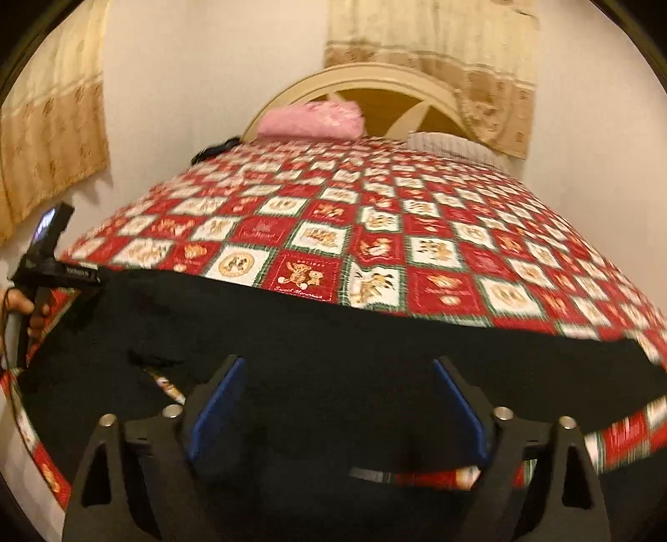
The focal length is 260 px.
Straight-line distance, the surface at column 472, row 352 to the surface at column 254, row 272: 27 centimeters.
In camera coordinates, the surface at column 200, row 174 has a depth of 75 centimeters.
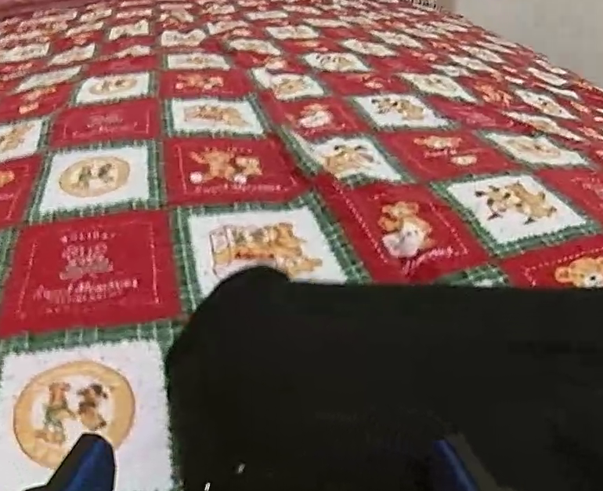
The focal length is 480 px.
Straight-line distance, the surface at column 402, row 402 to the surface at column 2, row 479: 14 centimeters.
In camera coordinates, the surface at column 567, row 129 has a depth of 47 centimeters.
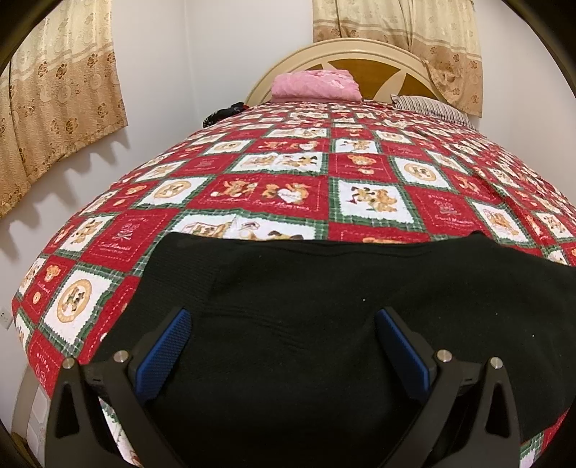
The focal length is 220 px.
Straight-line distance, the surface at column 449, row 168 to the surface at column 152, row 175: 51 centimeters.
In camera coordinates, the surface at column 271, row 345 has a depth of 10 centimeters.
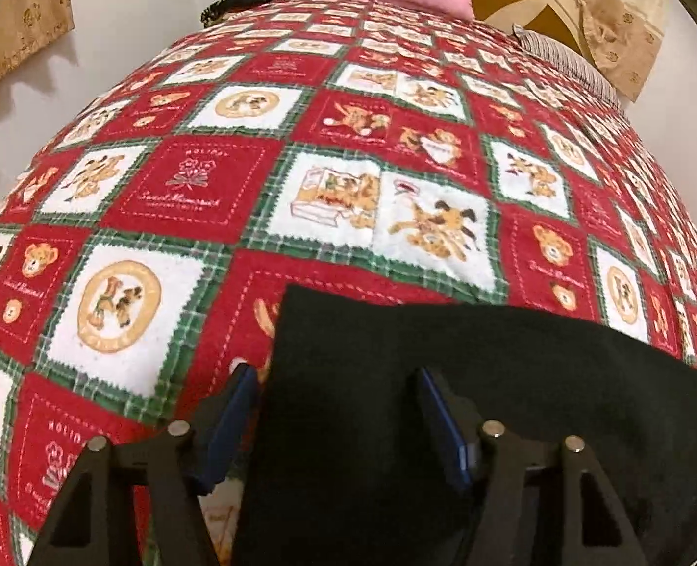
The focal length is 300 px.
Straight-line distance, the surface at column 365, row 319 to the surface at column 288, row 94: 19 centimeters.
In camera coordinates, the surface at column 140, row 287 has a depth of 11 centimeters.
